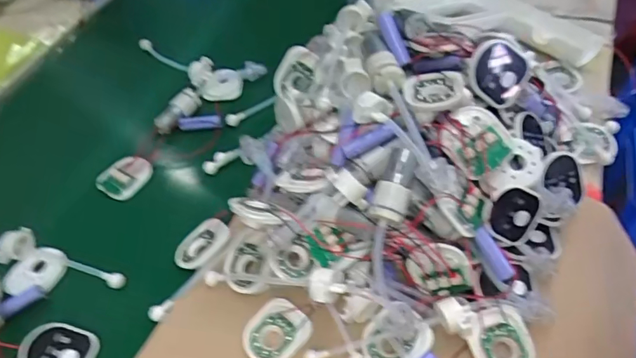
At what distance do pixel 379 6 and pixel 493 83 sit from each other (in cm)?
43.8

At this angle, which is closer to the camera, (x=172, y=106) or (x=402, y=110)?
(x=402, y=110)

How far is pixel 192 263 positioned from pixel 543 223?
335 millimetres

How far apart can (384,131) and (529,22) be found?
1.216 ft

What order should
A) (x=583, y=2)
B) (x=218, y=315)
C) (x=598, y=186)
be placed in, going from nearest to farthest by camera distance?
(x=218, y=315) → (x=598, y=186) → (x=583, y=2)

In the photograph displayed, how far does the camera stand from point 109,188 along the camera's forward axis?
0.561m

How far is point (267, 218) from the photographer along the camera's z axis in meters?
0.402

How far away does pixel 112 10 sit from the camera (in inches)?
35.20

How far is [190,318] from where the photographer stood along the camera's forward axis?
0.446 m

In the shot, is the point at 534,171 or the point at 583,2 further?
the point at 583,2

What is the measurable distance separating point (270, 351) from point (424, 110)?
24.3 centimetres

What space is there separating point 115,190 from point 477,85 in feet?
1.319

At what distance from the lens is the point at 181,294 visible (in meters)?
0.458

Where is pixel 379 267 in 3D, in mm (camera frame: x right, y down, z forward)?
(52, 75, 420)

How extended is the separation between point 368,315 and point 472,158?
0.162m

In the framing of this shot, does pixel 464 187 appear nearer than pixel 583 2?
Yes

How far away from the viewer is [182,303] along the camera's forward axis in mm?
454

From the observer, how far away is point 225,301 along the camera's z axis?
45.7cm

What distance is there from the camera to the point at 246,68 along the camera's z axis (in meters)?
0.642

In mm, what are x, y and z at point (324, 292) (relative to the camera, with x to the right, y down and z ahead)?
(5, 89, 384)

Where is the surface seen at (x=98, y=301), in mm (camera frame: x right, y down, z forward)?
(-212, 118, 476)

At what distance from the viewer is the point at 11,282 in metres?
0.494

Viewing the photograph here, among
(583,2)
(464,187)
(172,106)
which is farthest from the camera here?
(583,2)
